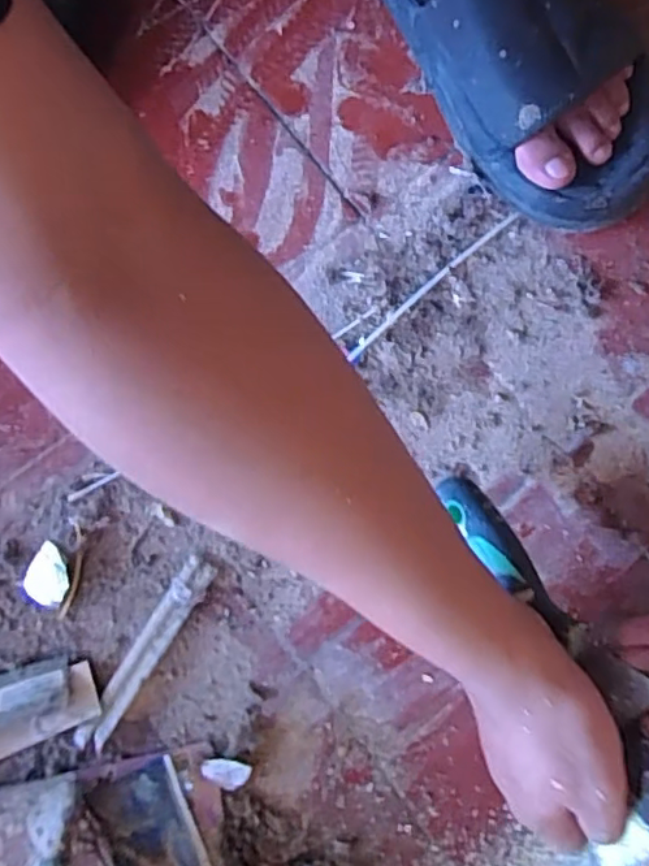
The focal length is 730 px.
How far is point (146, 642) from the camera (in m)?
0.42
